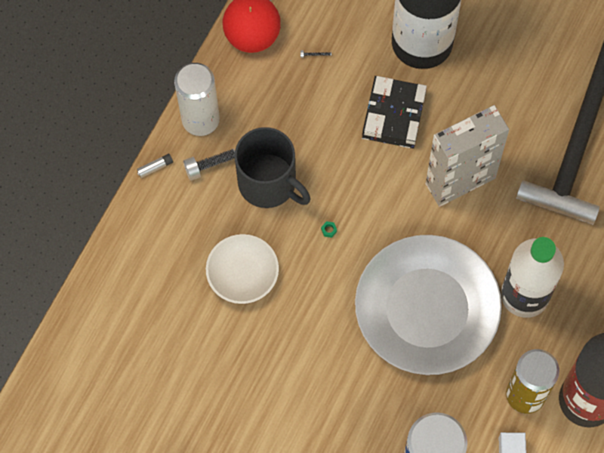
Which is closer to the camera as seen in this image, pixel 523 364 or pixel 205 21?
pixel 523 364

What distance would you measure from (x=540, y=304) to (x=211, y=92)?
51.6 centimetres

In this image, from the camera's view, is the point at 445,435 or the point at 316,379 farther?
the point at 316,379

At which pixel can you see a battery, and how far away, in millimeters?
(155, 165), 2287 millimeters

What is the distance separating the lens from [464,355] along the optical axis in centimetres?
218.9

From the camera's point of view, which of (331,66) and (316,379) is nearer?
(316,379)

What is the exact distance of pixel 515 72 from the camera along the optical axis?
7.694 feet

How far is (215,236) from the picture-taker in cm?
226.6

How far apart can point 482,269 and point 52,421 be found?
605 mm

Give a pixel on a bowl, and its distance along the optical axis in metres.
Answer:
(241,269), 2.246 metres

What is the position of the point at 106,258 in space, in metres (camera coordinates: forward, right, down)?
(2.257, -0.265, 0.044)

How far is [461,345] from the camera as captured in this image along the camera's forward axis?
2.202m

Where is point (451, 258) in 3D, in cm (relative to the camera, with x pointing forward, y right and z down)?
(224.0, 20.1, 4.3)

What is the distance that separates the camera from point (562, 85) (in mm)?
2338

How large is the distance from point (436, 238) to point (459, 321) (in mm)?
116

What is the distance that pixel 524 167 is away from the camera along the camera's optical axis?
2.297 meters

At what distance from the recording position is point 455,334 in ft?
7.260

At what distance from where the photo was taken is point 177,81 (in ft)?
7.209

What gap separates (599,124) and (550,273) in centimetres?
32.3
